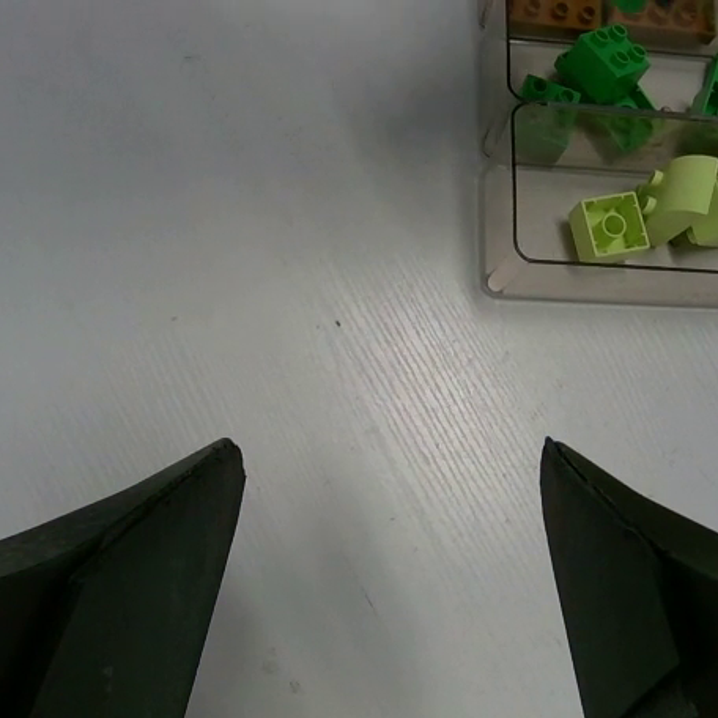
The forward offset of the bright green lego @ (606, 224) from the gripper's fingertips along the gripper's pointing direction is 20 centimetres.
The orange-brown lego @ (687, 24) sits 36 centimetres from the gripper's fingertips.
Relative to the gripper, the bright green lego @ (606, 224) is on the right.
